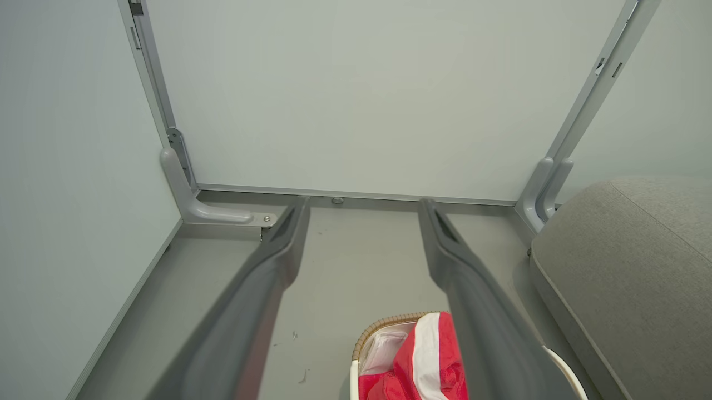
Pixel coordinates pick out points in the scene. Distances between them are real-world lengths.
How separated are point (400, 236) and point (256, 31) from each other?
59.9 cm

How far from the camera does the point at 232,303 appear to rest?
0.065m

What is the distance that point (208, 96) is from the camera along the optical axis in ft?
1.934

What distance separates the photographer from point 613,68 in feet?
2.025

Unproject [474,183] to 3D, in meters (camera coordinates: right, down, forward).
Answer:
(0.343, -0.025, 0.788)

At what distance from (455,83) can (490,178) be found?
315mm

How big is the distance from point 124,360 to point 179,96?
1.720 feet

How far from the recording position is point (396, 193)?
789 mm

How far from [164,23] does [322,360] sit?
27.80 inches

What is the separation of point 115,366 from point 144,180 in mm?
327

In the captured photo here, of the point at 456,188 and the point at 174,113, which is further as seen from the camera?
the point at 456,188

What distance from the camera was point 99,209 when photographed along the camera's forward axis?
14.96 inches

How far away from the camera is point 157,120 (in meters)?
0.501

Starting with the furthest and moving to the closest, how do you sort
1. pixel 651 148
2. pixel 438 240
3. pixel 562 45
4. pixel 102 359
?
pixel 651 148 > pixel 562 45 > pixel 102 359 > pixel 438 240

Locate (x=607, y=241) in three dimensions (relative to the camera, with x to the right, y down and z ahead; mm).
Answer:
(425, 83, 442)

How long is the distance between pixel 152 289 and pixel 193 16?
22.06 inches

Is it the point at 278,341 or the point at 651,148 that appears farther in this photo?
the point at 651,148

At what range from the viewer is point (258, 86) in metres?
0.586

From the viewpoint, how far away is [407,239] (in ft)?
2.496

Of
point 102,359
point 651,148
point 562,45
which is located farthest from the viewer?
point 651,148

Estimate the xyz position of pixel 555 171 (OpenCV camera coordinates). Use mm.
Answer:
(580, -61, 776)

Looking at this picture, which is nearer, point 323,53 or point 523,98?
point 323,53

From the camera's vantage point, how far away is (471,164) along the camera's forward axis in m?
0.747
